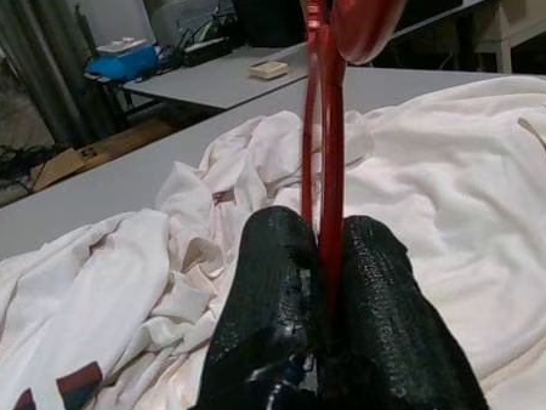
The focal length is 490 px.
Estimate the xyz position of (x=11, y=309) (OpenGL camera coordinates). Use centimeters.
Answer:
(-16.6, -6.7, -31.5)

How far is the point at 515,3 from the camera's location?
3.353ft

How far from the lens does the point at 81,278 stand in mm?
333

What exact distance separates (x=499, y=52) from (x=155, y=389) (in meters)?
1.06

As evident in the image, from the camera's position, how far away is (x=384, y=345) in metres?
0.06

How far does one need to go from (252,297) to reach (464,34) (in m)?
1.13

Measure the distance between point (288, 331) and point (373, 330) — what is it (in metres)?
0.01

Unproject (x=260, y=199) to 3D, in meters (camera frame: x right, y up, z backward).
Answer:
(-0.010, 0.004, -0.384)

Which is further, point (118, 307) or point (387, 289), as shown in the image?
point (118, 307)

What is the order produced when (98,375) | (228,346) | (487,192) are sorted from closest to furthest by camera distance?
(228,346)
(98,375)
(487,192)

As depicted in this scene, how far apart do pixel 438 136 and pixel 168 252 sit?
215 mm

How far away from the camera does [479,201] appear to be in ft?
1.02

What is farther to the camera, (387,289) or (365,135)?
(365,135)

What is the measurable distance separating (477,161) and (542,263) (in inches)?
3.58

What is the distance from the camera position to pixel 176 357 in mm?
268

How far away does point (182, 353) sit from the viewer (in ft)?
0.88

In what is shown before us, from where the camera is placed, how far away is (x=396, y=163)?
0.39m

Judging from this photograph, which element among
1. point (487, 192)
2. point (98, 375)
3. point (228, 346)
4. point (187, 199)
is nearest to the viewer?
point (228, 346)

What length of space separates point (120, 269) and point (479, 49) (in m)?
1.02

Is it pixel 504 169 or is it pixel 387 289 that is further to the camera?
pixel 504 169

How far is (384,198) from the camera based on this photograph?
1.196 ft

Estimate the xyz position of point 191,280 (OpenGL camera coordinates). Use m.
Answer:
(-0.051, -0.048, -0.309)

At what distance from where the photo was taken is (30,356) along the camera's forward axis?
0.920 feet
